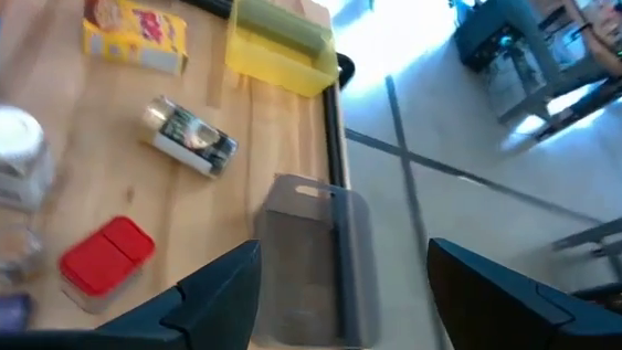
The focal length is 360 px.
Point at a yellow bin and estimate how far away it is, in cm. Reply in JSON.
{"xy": [275, 54], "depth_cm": 55.4}
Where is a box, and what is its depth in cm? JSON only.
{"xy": [134, 33], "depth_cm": 46.0}
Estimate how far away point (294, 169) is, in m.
0.556
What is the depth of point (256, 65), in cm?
57.2
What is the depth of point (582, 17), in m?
2.581
